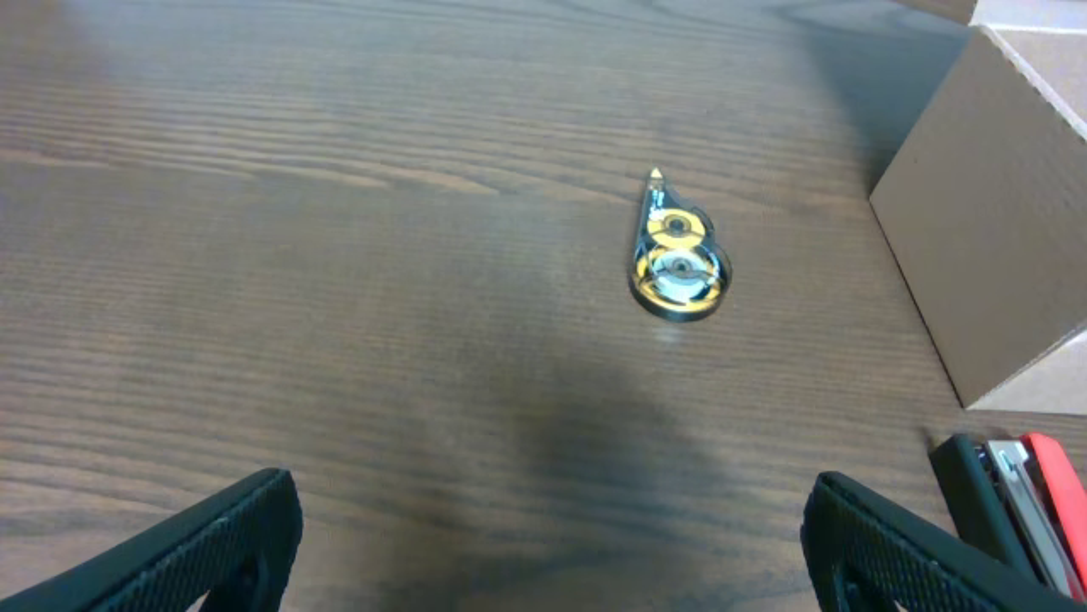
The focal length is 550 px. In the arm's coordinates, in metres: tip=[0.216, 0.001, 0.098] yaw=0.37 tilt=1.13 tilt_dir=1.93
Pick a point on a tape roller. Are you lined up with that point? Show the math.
Tape roller: at (681, 271)
Going straight down, the gripper lands: below the image
Gap right in the image ≈ 0.066 m
Gap up in the image ≈ 0.141 m
Image right, in the arm's axes = (cos(yaw), sin(yaw)) = (cos(0.37), sin(0.37)) = (0.932, 0.362)
Image up, in the arm's axes = (-sin(yaw), cos(yaw)) = (-0.362, 0.932)
Move = gap right × image right + gap up × image up = 0.066 × (0.932, 0.362) + 0.141 × (-0.362, 0.932) = (0.010, 0.155) m
Target = tip + move = (0.216, 0.001) + (0.010, 0.155) = (0.226, 0.156) m
Distance to move = √(0.010² + 0.155²) = 0.155 m
Lined up (within 0.02 m)? 0.155 ≥ 0.02, so no
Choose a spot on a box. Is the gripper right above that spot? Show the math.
Box: at (979, 196)
Going straight down, the gripper lands: below the image
Gap right in the image ≈ 0.180 m
Gap up in the image ≈ 0.145 m
Image right, in the arm's axes = (cos(yaw), sin(yaw)) = (cos(0.37), sin(0.37)) = (0.932, 0.362)
Image up, in the arm's axes = (-sin(yaw), cos(yaw)) = (-0.362, 0.932)
Move = gap right × image right + gap up × image up = 0.180 × (0.932, 0.362) + 0.145 × (-0.362, 0.932) = (0.115, 0.200) m
Target = tip + move = (0.216, 0.001) + (0.115, 0.200) = (0.331, 0.201) m
Distance to move = √(0.115² + 0.200²) = 0.231 m
Lined up (within 0.02 m)? 0.231 ≥ 0.02, so no
